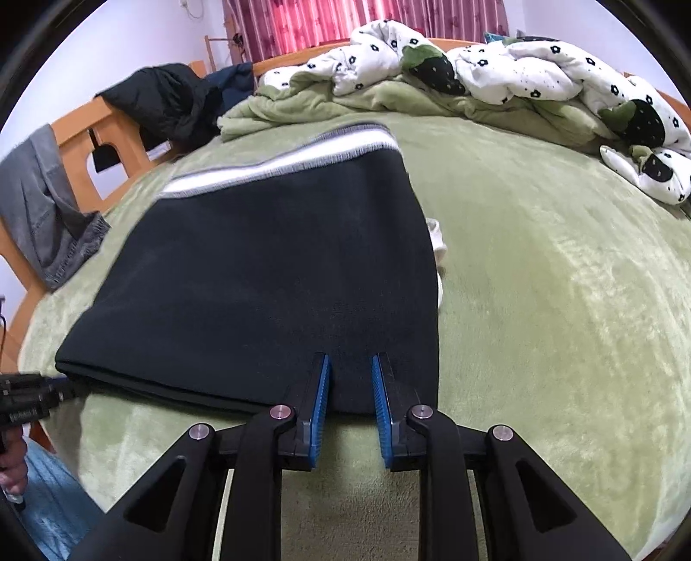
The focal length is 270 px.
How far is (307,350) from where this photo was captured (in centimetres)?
13.4

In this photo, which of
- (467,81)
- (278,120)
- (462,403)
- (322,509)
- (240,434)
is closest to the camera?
(240,434)

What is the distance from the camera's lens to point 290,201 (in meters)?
0.19

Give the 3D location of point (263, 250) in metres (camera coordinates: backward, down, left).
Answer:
(-0.177, -0.031, 0.061)

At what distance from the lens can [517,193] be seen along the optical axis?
0.848 ft

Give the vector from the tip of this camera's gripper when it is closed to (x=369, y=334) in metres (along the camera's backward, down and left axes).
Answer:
(-0.006, -0.017, -0.008)

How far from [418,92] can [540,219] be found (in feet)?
1.70

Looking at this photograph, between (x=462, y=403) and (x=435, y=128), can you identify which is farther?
(x=435, y=128)

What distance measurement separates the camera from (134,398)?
0.473 ft

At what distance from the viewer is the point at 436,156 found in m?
0.34

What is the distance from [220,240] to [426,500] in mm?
209

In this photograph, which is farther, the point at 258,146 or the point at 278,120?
the point at 278,120

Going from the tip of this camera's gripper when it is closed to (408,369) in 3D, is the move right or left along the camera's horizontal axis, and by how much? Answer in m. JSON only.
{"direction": "right", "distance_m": 0.027}

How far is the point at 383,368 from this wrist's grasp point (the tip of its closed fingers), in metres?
0.03

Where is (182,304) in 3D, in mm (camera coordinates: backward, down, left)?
(-160, 6, 117)

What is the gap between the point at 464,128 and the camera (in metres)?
0.45

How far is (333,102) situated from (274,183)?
580 millimetres

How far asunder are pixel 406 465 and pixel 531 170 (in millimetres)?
424

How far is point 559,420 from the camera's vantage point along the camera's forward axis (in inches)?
4.06

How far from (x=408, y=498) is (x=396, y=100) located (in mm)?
735

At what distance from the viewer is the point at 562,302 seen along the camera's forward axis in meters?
0.15

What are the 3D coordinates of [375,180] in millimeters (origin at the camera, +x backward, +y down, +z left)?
(-177, -82, -18)

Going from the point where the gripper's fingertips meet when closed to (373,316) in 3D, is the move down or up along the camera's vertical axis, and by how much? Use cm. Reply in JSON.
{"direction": "up", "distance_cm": 2.5}

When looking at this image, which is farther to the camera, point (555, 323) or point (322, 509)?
point (555, 323)

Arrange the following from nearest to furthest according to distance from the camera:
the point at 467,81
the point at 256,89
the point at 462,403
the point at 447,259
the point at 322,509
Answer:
1. the point at 322,509
2. the point at 462,403
3. the point at 447,259
4. the point at 467,81
5. the point at 256,89

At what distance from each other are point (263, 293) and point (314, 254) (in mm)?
40

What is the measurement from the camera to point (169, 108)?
56.1cm
